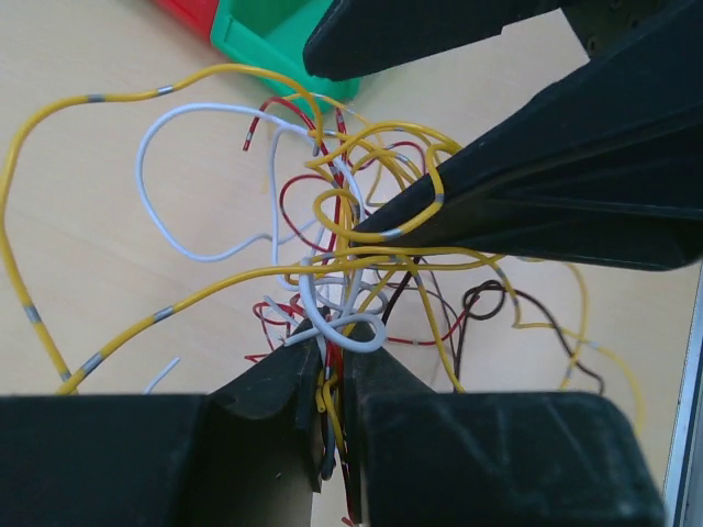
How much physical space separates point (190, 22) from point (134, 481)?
0.43m

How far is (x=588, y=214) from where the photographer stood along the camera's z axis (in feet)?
0.31

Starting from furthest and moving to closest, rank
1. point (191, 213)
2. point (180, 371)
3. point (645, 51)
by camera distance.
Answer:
point (191, 213) → point (180, 371) → point (645, 51)

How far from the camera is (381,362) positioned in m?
0.10

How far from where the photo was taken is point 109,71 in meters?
0.38

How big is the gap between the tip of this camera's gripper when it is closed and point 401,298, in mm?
193

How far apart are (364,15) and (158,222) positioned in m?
0.28

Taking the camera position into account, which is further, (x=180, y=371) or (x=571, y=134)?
(x=180, y=371)

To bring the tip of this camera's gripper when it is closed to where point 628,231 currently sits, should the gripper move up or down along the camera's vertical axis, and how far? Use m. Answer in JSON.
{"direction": "up", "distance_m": 0.025}

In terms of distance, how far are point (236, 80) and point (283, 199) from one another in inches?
5.09

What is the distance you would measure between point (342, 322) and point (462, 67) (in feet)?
1.23

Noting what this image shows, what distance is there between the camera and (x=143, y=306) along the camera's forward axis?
32.1 centimetres

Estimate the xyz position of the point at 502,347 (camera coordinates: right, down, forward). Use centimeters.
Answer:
(11.4, 6.0, 33.0)

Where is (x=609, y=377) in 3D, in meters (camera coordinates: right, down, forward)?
(0.196, 0.083, 0.328)

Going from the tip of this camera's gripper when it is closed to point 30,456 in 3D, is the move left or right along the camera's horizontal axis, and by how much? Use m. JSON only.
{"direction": "left", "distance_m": 0.018}

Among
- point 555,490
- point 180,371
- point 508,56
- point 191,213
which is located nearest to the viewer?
point 555,490

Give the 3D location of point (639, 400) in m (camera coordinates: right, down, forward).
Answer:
(0.217, 0.099, 0.323)

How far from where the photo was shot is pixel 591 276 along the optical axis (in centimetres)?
35.4

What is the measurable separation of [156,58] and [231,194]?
160 millimetres

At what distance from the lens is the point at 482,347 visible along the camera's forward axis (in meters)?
0.33

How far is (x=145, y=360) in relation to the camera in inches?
12.16

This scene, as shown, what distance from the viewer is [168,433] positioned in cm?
3.2

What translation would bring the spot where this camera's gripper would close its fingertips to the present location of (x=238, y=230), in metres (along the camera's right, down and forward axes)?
(-0.087, -0.048, 0.196)

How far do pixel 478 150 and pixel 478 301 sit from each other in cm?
27.2

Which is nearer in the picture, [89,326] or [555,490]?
[555,490]

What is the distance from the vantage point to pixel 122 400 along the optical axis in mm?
34

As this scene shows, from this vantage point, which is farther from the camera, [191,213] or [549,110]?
[191,213]
